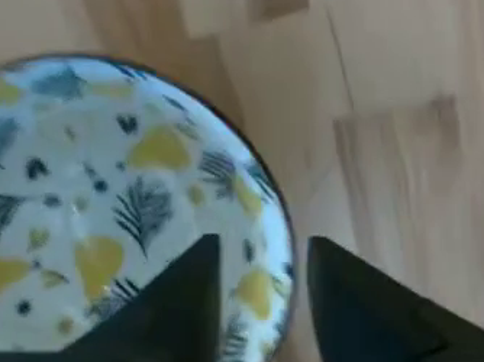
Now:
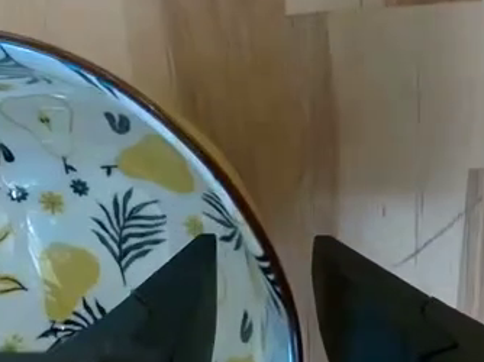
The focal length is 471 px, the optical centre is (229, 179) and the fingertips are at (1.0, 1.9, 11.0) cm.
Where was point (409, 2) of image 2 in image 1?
[265, 19]
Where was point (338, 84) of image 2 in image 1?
[235, 82]
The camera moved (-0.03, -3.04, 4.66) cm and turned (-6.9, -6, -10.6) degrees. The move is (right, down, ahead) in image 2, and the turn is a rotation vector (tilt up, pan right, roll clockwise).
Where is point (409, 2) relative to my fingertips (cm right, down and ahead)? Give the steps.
In image 1: (265, 19)
Lens distortion: small
With the camera's turn undone = (265, 19) rotated by (6.9, 6, 10.6) degrees = (355, -36)
Parallax in x = 355 - 409 = -54 px
Pixels from centre = 355 - 229 = 126 px
Depth = (focal length * move right - pixels from centre * move ahead) / parallax = (471 * (-0.03) - 126 * 4.66) / (-54) = (-14.13 - 587.16) / (-54) = -601.29 / (-54) = 11.1 cm
Right of the camera = (x - centre x) * depth / focal length = (409 - 229) * 11.1 / 471 = 4.2 cm
Down from the camera = (y - centre y) * depth / focal length = (2 - 179) * 11.1 / 471 = -4.2 cm
Offset = (right, down, depth) - fingertips = (4.2, -4.2, 11.1) - (1.0, 1.9, 11.0) = (3.2, -6.1, 0.1) cm
Would closing now pinch that exact spot? no
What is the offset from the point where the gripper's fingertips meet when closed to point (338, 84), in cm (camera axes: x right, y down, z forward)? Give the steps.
In image 1: (235, 82)
Lens distortion: small
With the camera's turn undone = (235, 82) rotated by (6.9, 6, 10.6) degrees = (309, 28)
Parallax in y = 28 - 84 = -56 px
Pixels from centre = 28 - 179 = -151 px
Depth = (focal length * move down - pixels from centre * move ahead) / parallax = (471 * (-3.04) - (-151) * 4.66) / (-56) = (-1431.84 - (-703.66)) / (-56) = -728.18 / (-56) = 13.0 cm
Right of the camera = (x - centre x) * depth / focal length = (338 - 229) * 13.0 / 471 = 3.0 cm
Down from the camera = (y - centre y) * depth / focal length = (84 - 179) * 13.0 / 471 = -2.6 cm
Offset = (right, down, depth) - fingertips = (3.0, -2.6, 13.0) - (1.0, 1.9, 11.0) = (2.0, -4.5, 2.0) cm
Would closing now pinch that exact spot? no
